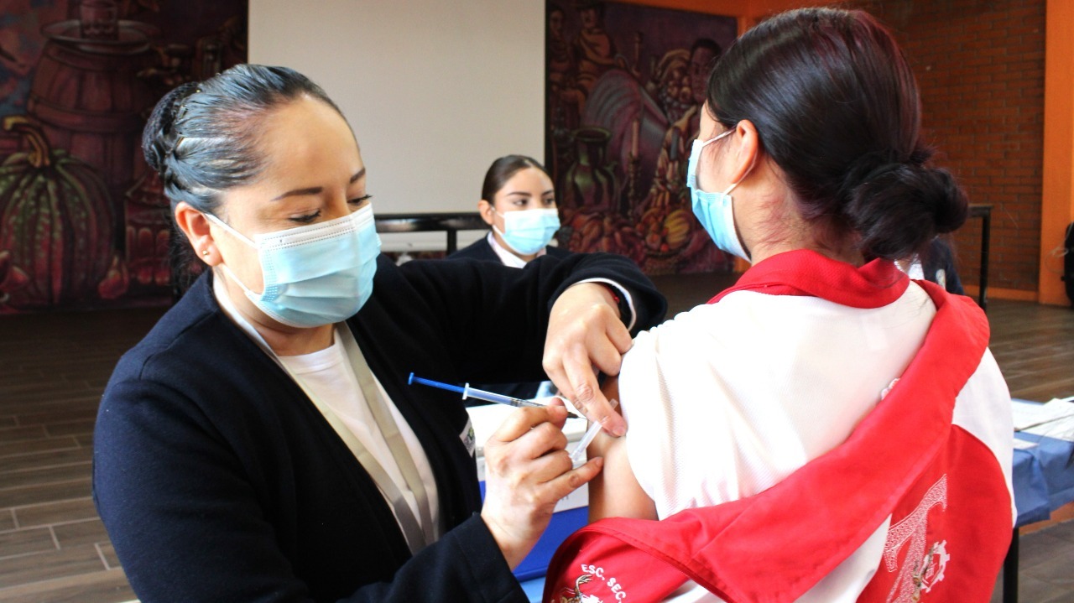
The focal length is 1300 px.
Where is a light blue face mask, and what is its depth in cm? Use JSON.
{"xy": [315, 269], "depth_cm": 109.2}
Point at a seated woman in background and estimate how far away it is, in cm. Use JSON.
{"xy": [516, 231], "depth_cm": 282.9}
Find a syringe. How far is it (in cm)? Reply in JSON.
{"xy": [480, 394], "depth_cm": 95.8}
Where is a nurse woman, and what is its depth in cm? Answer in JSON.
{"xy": [325, 377], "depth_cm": 111.2}
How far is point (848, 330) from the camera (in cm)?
89.1
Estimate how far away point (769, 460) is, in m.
0.852
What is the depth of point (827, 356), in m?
0.878
